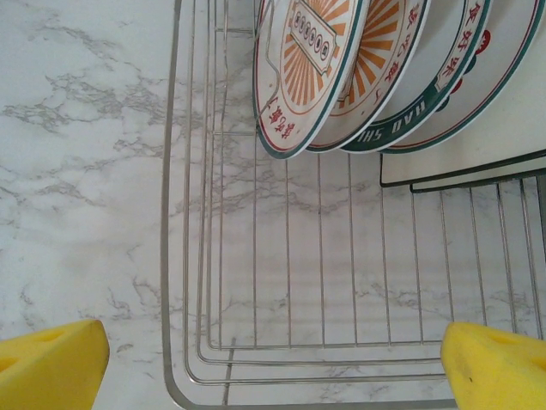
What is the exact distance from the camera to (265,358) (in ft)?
1.024

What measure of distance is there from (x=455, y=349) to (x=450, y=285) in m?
0.280

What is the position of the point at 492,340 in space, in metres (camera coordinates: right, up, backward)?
(0.051, -0.031, -0.077)

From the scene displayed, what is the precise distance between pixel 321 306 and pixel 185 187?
0.175 metres

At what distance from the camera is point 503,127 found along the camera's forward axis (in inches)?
9.23

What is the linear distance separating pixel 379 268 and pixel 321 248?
0.200 ft

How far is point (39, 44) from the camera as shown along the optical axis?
0.348 m

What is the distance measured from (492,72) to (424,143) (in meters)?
0.061

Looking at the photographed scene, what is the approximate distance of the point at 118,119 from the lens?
340mm

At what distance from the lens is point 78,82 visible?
1.128ft

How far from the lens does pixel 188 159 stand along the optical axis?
33.6 cm

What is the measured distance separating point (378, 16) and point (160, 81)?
0.222 m

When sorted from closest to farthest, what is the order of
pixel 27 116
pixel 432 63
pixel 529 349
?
pixel 529 349
pixel 432 63
pixel 27 116

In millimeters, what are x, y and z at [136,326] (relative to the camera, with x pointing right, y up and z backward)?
(-126, -112, -309)

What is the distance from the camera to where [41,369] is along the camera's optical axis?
6.9 centimetres

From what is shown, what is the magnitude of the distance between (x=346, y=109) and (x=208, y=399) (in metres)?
0.278

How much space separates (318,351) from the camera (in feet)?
1.036

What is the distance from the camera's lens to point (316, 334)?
1.044ft

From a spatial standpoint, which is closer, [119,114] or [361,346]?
[361,346]

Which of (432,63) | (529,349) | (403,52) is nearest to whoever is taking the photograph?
(529,349)

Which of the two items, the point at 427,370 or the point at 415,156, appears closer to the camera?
the point at 415,156

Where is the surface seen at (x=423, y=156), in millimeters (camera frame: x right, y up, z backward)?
(126, 41, -282)
